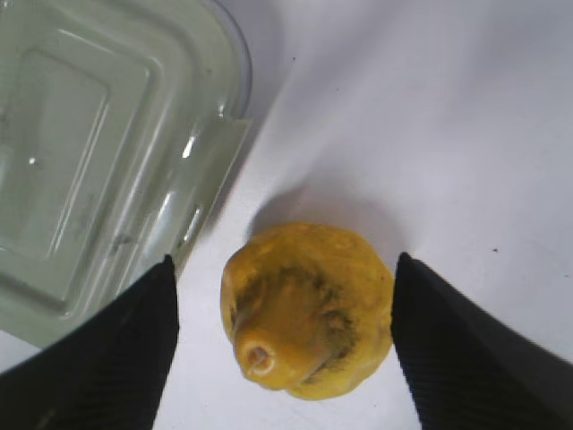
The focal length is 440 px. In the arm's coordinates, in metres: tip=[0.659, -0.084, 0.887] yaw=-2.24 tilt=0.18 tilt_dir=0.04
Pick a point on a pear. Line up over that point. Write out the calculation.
Pear: pixel (309, 310)
Where the gripper would land: (303, 195)
Error right in the picture ≈ 0.006 m
Error up in the picture ≈ -0.026 m
Picture right, in the arm's axes = (cos(yaw), sin(yaw)) = (cos(-2.24), sin(-2.24)) = (-0.620, -0.784)
Picture up, in the arm's axes = (-sin(yaw), cos(yaw)) = (0.784, -0.620)
Move = error right × picture right + error up × picture up = 0.006 × (-0.620, -0.784) + (-0.026) × (0.784, -0.620) = (-0.024, 0.011) m
Target = tip + move = (0.659, -0.084) + (-0.024, 0.011) = (0.635, -0.073) m
Length of the move = √((-0.024)² + 0.011²) = 0.026 m
Lined up to begin with (within 0.02 m)? 0.026 ≥ 0.02, so no
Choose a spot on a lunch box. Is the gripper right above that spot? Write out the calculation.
Lunch box: pixel (99, 152)
Where the gripper would land: (303, 195)
Error right in the picture ≈ -0.098 m
Error up in the picture ≈ 0.019 m
Picture right, in the arm's axes = (cos(yaw), sin(yaw)) = (cos(-2.24), sin(-2.24)) = (-0.620, -0.784)
Picture up, in the arm's axes = (-sin(yaw), cos(yaw)) = (0.784, -0.620)
Move = error right × picture right + error up × picture up = -0.098 × (-0.620, -0.784) + 0.019 × (0.784, -0.620) = (0.076, 0.065) m
Target = tip + move = (0.659, -0.084) + (0.076, 0.065) = (0.735, -0.019) m
Length of the move = √(0.076² + 0.065²) = 0.100 m
Lined up (within 0.02 m)? 0.100 ≥ 0.02, so no
